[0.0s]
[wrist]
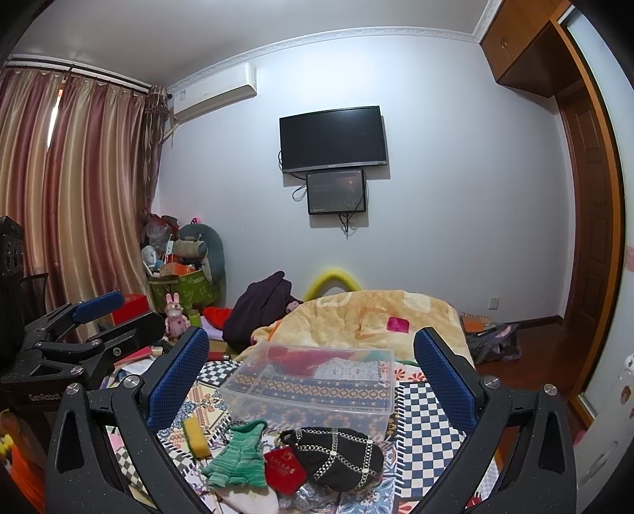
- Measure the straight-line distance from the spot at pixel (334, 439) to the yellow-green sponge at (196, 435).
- ~0.7 feet
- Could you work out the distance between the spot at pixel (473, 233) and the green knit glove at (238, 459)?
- ~6.0 feet
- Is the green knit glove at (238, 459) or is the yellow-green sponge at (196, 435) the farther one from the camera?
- the yellow-green sponge
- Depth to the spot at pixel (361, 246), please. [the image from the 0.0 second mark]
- ~5.6 feet
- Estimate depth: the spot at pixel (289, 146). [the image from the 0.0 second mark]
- ~5.3 feet
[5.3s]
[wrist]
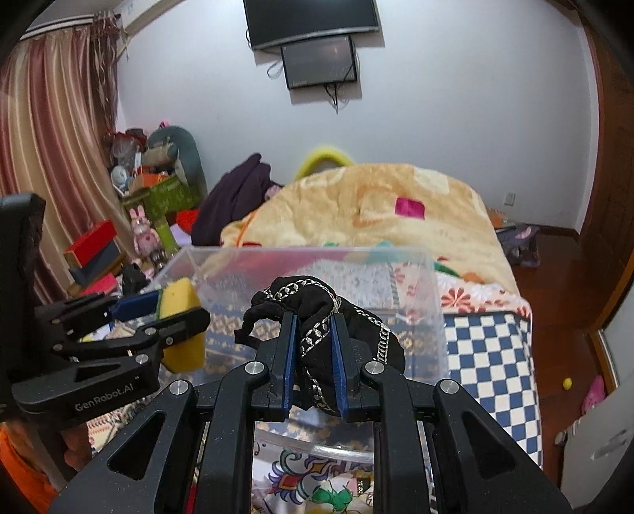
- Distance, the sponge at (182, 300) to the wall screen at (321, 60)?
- ~4.6 feet
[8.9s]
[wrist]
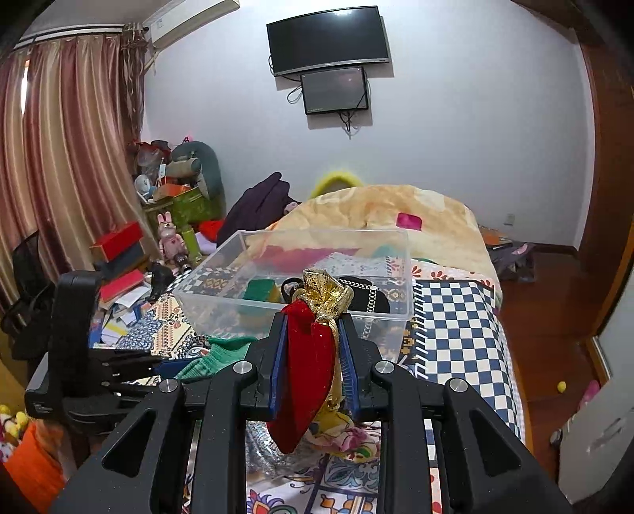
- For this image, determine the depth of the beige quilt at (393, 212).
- ~2.5 feet
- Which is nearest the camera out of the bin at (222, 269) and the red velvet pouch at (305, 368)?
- the red velvet pouch
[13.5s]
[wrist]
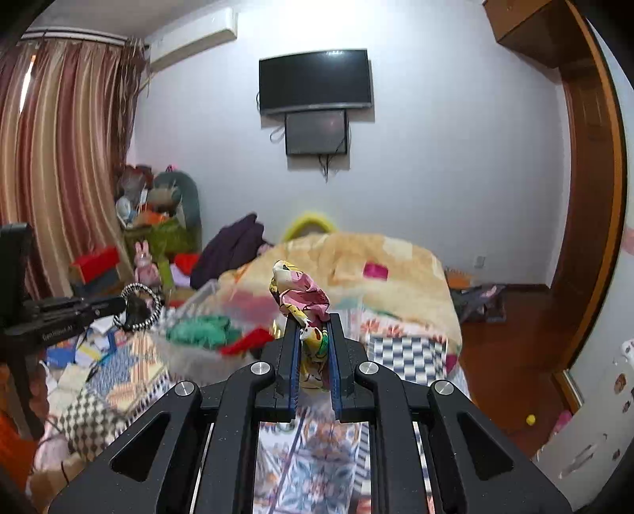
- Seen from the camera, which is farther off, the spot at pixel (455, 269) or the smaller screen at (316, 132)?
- the spot at pixel (455, 269)
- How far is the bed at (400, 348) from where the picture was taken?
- ~1.1 feet
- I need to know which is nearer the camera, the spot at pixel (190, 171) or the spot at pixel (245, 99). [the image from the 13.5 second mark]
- the spot at pixel (245, 99)
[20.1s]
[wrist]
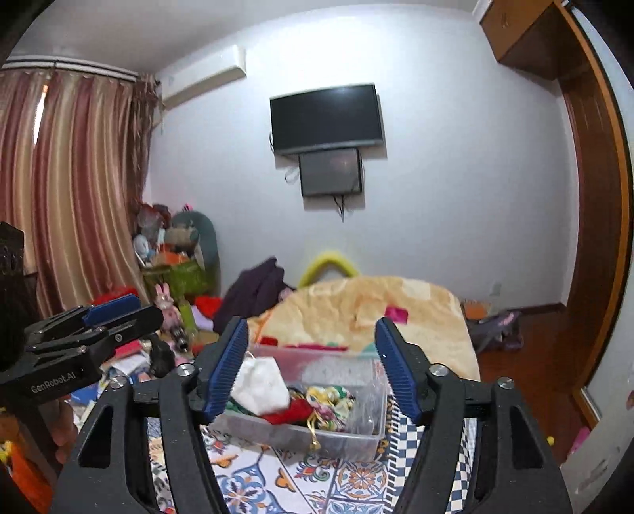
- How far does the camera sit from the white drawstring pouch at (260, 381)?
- ~1.0 feet
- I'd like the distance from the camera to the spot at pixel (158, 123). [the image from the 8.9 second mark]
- ~5.4 feet
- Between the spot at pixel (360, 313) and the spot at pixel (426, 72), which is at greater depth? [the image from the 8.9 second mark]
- the spot at pixel (426, 72)
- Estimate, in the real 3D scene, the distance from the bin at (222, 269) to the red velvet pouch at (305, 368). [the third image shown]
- ~0.9 feet
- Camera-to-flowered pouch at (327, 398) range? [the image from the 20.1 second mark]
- ~0.9 feet
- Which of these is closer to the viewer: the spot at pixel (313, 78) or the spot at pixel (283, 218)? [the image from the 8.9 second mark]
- the spot at pixel (283, 218)
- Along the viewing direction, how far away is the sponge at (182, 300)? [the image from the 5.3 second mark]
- ~0.5 feet
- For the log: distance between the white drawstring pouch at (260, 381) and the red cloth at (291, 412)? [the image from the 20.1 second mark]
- ~0.3 feet
